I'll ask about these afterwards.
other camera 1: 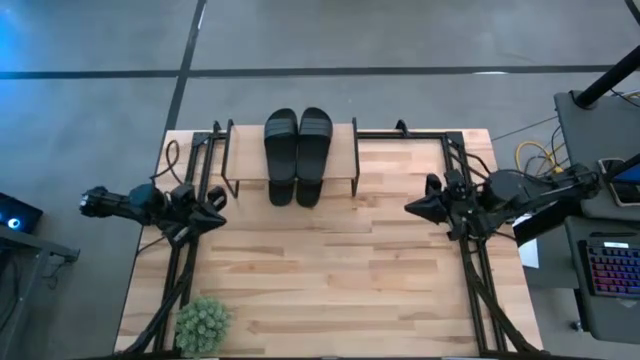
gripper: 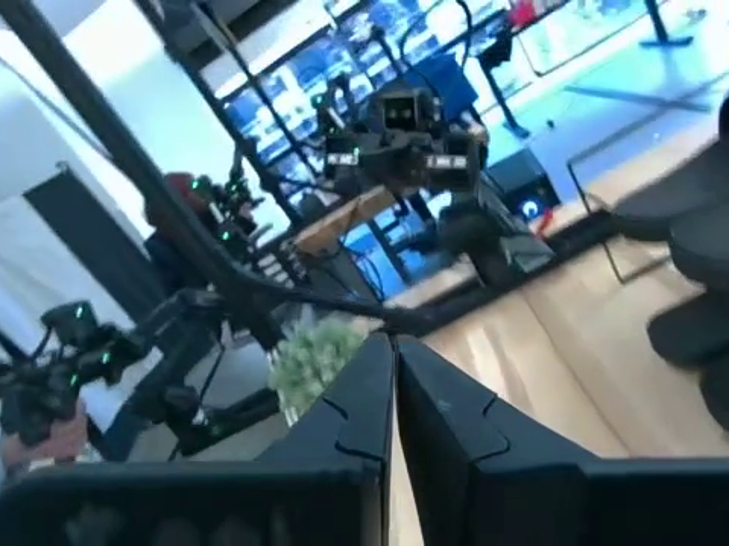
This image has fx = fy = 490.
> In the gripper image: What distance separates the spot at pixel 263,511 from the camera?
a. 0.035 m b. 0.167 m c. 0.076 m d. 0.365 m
a
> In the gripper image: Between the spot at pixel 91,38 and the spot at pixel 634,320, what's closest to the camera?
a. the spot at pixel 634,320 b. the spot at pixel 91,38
a
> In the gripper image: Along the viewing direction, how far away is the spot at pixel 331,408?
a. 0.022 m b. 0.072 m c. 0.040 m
b
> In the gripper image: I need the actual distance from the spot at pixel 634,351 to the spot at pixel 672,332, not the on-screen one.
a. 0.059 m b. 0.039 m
a
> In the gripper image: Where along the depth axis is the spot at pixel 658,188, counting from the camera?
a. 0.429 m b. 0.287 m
a
